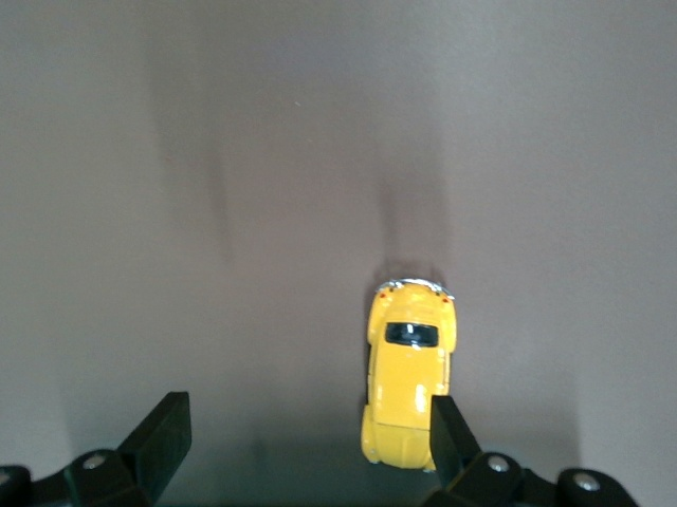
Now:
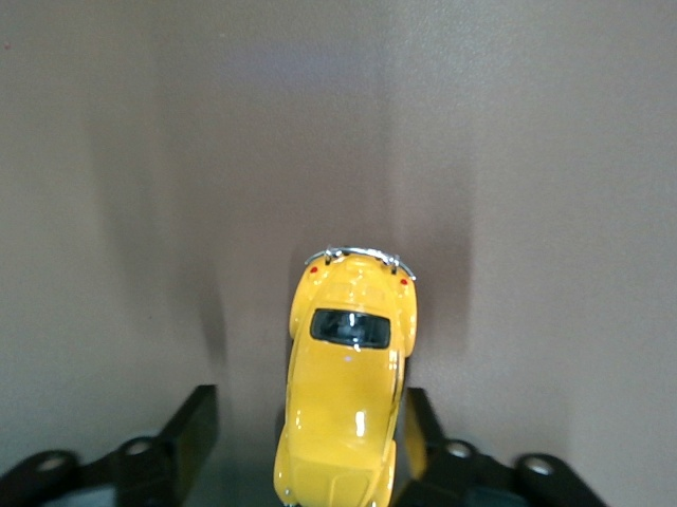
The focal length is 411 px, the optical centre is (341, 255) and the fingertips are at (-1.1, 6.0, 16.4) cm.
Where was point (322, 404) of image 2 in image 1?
[393, 387]
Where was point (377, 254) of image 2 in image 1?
[424, 282]
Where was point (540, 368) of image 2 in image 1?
[550, 357]
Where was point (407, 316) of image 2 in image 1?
[449, 324]
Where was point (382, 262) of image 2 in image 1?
[429, 288]
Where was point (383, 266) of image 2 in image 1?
[430, 291]
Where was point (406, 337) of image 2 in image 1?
[450, 339]
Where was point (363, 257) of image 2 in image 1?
[415, 285]
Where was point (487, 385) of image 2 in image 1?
[511, 371]
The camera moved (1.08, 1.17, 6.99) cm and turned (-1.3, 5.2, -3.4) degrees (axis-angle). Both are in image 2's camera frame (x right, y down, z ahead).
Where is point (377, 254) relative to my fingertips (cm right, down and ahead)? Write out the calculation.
Same point in image 1: (424, 282)
Lens distortion: small
Without the rotation = (424, 282) rotated by (1.3, -5.2, 3.4) degrees = (384, 276)
Parallax in y = 276 - 254 = 22 px
Pixels from centre = 276 - 255 = 21 px
Depth = (focal length · move down - pixels from centre · move ahead) / parallax = (411 · 1.17 - 21 · 6.99) / 22 = (480.87 - 146.79) / 22 = 334.08 / 22 = 15.2 cm
Right of the camera = (x - centre x) · depth / focal length = (377 - 341) · 15.2 / 411 = 1.3 cm
Down from the camera = (y - centre y) · depth / focal length = (254 - 255) · 15.2 / 411 = 0.0 cm
From the fingertips = (right, down, depth) - fingertips = (1.3, 0.0, 15.2) - (-1.1, 6.0, 16.4) = (2.4, -6.0, -1.2) cm
Would the fingertips close on that exact spot? no
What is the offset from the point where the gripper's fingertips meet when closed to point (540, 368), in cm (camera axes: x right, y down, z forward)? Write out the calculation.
Same point in image 1: (550, 357)
Lens distortion: small
Without the rotation = (550, 357) rotated by (1.3, -5.2, 3.4) degrees = (498, 354)
Parallax in x = 498 - 540 = -42 px
Pixels from centre = 498 - 341 = 157 px
Depth = (focal length · move right - pixels from centre · move ahead) / parallax = (411 · 1.08 - 157 · 6.99) / (-42) = (443.88 - 1097.43) / (-42) = -653.55 / (-42) = 15.6 cm
Right of the camera = (x - centre x) · depth / focal length = (540 - 341) · 15.6 / 411 = 7.6 cm
Down from the camera = (y - centre y) · depth / focal length = (368 - 255) · 15.6 / 411 = 4.3 cm
From the fingertips = (right, down, depth) - fingertips = (7.6, 4.3, 15.6) - (-1.1, 6.0, 16.4) = (8.7, -1.7, -0.8) cm
Would the fingertips close on that exact spot? no
